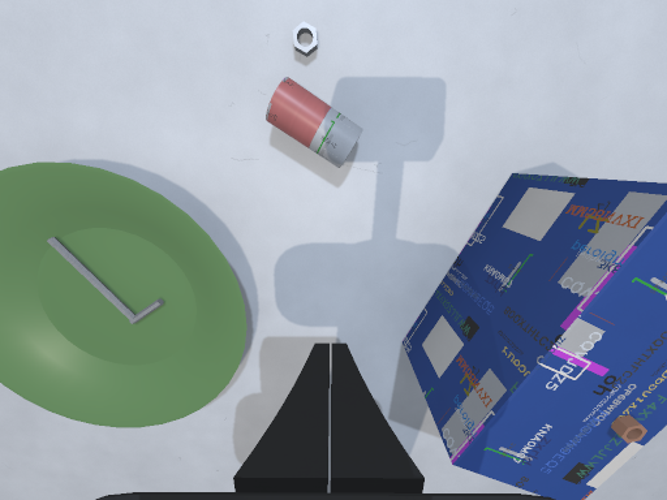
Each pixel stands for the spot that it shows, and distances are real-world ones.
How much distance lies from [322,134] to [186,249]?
0.378 feet

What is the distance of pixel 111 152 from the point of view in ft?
0.574

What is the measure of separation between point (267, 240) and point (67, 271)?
0.143 meters

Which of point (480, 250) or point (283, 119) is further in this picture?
point (480, 250)

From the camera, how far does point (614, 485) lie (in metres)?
0.281

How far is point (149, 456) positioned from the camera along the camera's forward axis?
256mm

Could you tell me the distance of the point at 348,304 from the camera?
0.694 feet

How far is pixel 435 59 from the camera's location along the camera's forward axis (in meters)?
0.163

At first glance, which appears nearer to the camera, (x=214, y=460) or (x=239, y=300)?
(x=239, y=300)

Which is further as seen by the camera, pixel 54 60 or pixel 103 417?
pixel 103 417

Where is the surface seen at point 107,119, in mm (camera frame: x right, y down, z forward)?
(-138, -80, 169)

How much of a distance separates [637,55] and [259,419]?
37.2cm

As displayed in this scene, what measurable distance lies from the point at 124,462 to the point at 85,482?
5.0 centimetres

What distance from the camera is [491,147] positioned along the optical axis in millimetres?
179

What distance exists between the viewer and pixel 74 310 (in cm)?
20.4

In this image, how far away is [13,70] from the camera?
160mm

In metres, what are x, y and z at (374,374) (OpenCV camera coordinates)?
(0.035, 0.105, 0.233)
